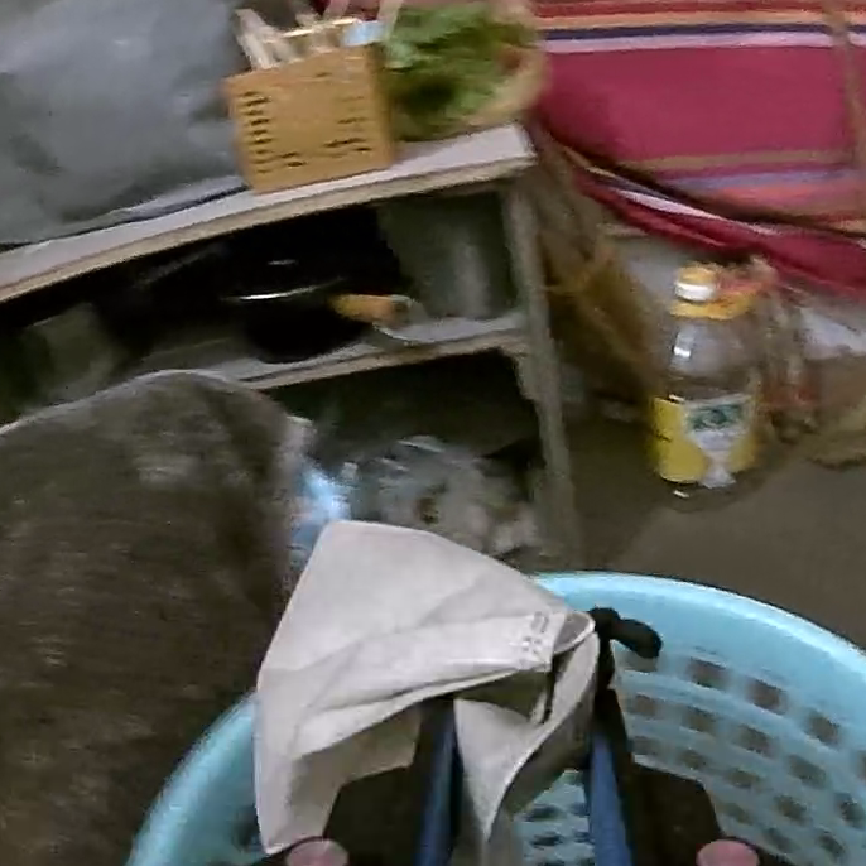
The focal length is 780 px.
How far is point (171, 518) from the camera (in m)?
0.362
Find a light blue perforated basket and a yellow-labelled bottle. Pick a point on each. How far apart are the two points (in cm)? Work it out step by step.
Light blue perforated basket: at (826, 761), depth ≈ 24.4 cm
Yellow-labelled bottle: at (713, 408), depth ≈ 101.6 cm
Difference across the image ≈ 27.4 cm
Depth difference = 101.6 - 24.4 = 77.2 cm
Straight-line distance = √(difference across the image² + depth difference²) = √(27.4² + 77.2²) = 81.9 cm
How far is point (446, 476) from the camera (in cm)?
101.3
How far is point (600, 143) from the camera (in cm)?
105.8
